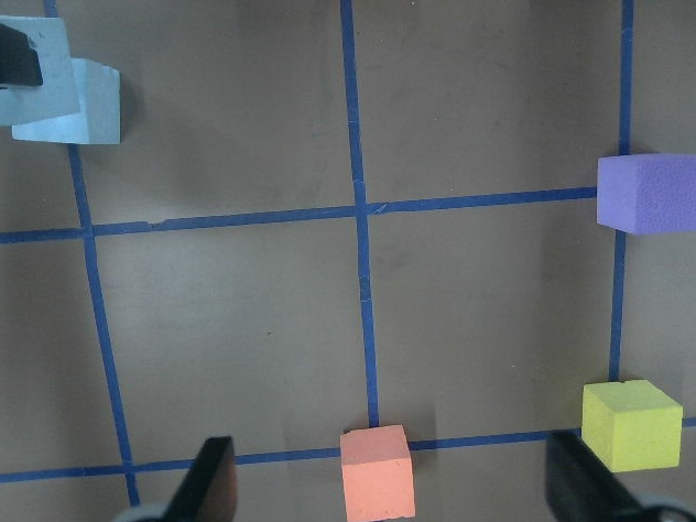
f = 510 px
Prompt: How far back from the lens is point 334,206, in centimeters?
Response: 45.5 centimeters.

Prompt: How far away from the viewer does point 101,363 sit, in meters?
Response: 0.480 meters.

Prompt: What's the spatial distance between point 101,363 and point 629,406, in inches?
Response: 18.9 inches.

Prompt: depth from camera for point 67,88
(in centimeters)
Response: 35.0 centimeters.

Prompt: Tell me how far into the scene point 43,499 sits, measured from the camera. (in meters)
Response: 0.509 meters.

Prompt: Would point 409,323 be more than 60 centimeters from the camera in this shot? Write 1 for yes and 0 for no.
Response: 0

